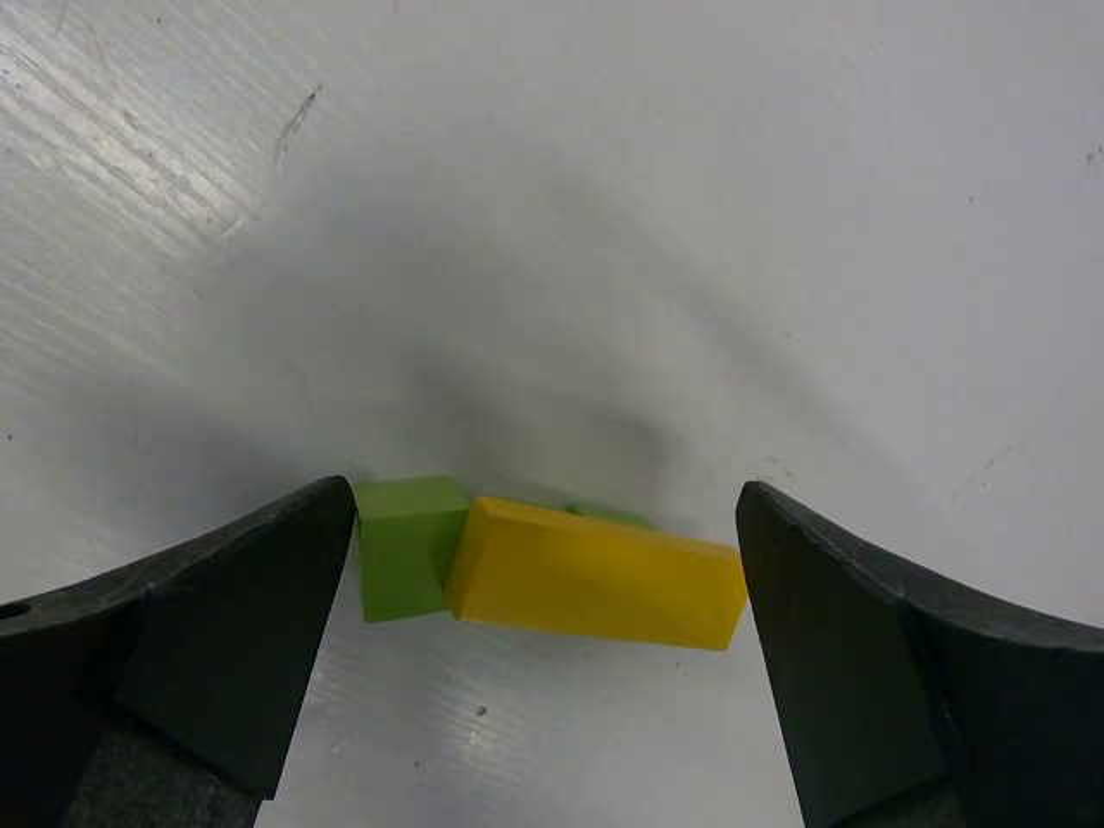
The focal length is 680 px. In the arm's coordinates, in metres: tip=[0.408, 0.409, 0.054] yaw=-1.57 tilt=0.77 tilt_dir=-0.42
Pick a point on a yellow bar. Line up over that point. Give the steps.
Yellow bar: at (535, 568)
Spot straight below the gripper: (499, 459)
Offset right in the picture ≈ -0.002 m
Offset up in the picture ≈ -0.016 m
Picture right, in the arm's axes = (cos(yaw), sin(yaw)) = (cos(-1.57), sin(-1.57)) = (0.001, -1.000)
Picture up, in the arm's axes = (-sin(yaw), cos(yaw)) = (1.000, 0.001)
Move = offset right × picture right + offset up × picture up = -0.002 × (0.001, -1.000) + (-0.016) × (1.000, 0.001) = (-0.016, 0.002) m
Target = tip + move = (0.408, 0.409) + (-0.016, 0.002) = (0.392, 0.411) m
Distance to move = √((-0.016)² + 0.002²) = 0.016 m
Lined up before moving (within 0.02 m)? 0.016 < 0.02, so yes
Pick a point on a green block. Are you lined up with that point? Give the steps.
Green block: at (411, 518)
Spot straight below the gripper: (499, 459)
Offset right in the picture ≈ -0.027 m
Offset up in the picture ≈ -0.005 m
Picture right, in the arm's axes = (cos(yaw), sin(yaw)) = (cos(-1.57), sin(-1.57)) = (0.001, -1.000)
Picture up, in the arm's axes = (-sin(yaw), cos(yaw)) = (1.000, 0.001)
Move = offset right × picture right + offset up × picture up = -0.027 × (0.001, -1.000) + (-0.005) × (1.000, 0.001) = (-0.005, 0.027) m
Target = tip + move = (0.408, 0.409) + (-0.005, 0.027) = (0.403, 0.436) m
Distance to move = √((-0.005)² + 0.027²) = 0.027 m
Lined up (within 0.02 m)? 0.027 ≥ 0.02, so no
